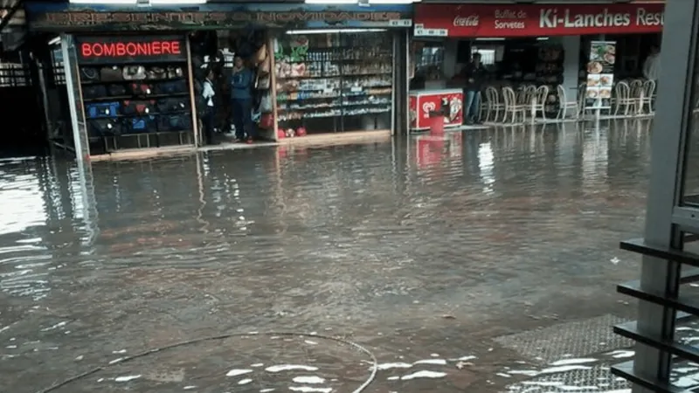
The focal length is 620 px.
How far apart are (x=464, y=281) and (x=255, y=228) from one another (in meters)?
2.36

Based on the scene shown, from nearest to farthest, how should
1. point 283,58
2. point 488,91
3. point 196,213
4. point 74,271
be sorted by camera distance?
1. point 74,271
2. point 196,213
3. point 283,58
4. point 488,91

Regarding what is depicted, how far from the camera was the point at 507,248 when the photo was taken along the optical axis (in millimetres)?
5262

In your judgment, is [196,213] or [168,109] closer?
[196,213]

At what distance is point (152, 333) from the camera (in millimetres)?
3797

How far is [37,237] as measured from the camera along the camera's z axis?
5996 mm

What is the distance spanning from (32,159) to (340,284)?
9078 mm

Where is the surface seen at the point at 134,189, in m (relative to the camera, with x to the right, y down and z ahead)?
(-2.83, -0.09, 8.18)

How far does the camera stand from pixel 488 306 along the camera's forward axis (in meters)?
4.05

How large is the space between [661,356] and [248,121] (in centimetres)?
1123

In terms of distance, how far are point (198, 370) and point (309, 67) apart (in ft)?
33.0

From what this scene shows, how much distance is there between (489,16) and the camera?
45.4ft

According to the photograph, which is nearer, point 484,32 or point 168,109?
point 168,109

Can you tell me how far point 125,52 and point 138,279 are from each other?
24.0 ft

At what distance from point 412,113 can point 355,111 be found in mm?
1284

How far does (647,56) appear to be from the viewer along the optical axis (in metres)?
16.9

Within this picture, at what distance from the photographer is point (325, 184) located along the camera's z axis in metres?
8.17

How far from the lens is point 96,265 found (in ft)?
16.7

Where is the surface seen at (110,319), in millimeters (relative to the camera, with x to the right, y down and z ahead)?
(-1545, 793, 4020)

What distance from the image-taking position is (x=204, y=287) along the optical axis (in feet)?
14.9

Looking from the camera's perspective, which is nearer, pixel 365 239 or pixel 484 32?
pixel 365 239

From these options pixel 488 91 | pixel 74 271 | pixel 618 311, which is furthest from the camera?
pixel 488 91

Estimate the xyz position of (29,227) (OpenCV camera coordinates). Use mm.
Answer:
(-3305, 320, 6418)
